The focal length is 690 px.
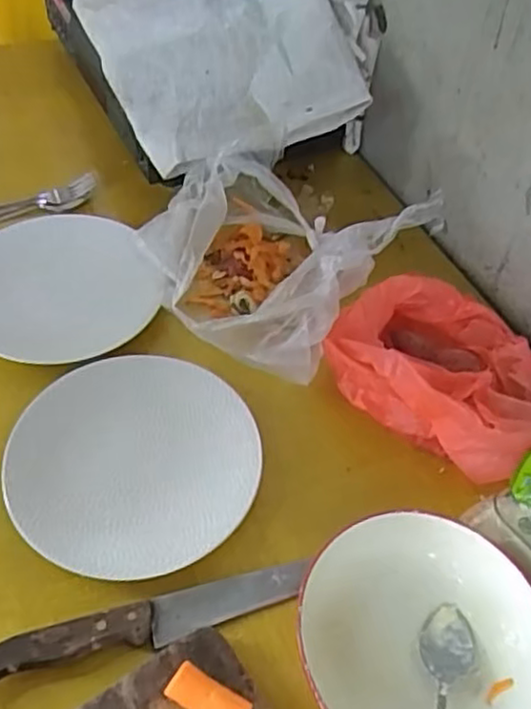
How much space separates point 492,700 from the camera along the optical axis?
48.5cm

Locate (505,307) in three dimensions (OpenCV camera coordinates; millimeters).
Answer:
(259, -51, 745)

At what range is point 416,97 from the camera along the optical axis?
2.556ft

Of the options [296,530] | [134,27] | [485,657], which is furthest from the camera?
[134,27]

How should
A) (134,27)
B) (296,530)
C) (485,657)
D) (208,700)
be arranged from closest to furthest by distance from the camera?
(208,700) < (485,657) < (296,530) < (134,27)

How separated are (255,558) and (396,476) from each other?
0.14 metres

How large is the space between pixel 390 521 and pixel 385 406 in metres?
0.11

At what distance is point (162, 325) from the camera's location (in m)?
0.67

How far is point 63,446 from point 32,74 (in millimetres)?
588

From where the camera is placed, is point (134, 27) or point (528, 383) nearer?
point (528, 383)

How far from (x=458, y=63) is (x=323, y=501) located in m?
0.46

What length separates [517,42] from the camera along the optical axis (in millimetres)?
625

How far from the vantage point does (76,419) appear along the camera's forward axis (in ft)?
1.94

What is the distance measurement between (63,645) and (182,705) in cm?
9.3

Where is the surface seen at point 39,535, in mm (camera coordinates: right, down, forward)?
(-171, 137, 530)

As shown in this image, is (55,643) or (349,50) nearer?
(55,643)

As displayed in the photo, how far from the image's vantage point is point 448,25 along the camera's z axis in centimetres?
69.3

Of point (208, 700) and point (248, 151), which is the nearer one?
point (208, 700)

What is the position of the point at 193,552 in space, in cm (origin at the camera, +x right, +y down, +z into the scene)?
(-5.4, 14.6, 51.9)

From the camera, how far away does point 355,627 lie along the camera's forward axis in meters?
0.51

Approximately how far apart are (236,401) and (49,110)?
20.47 inches

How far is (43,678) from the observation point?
48.3 cm

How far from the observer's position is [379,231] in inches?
24.58
